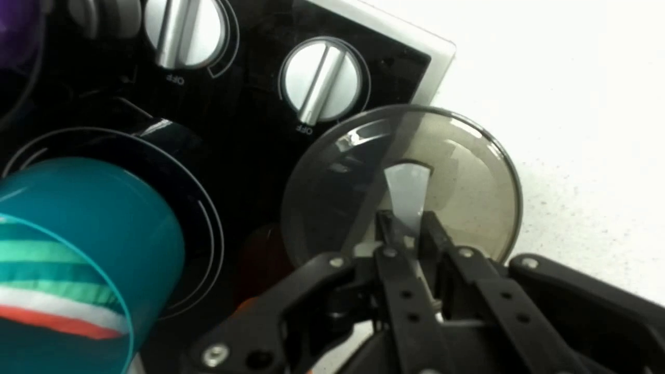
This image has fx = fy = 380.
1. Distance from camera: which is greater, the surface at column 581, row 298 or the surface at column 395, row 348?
The surface at column 581, row 298.
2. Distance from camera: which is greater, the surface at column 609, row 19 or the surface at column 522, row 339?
The surface at column 609, row 19.
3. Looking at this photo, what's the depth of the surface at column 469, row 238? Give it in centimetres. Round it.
Approximately 18 centimetres.
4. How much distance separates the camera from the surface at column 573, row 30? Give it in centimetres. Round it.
Approximately 20 centimetres.
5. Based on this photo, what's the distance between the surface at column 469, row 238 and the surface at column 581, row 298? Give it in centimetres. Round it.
Approximately 8 centimetres.
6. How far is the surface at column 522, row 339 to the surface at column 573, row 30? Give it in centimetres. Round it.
Approximately 18 centimetres.
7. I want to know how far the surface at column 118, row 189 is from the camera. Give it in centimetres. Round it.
Approximately 19 centimetres.
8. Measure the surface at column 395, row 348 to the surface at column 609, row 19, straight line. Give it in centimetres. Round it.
Approximately 21 centimetres.
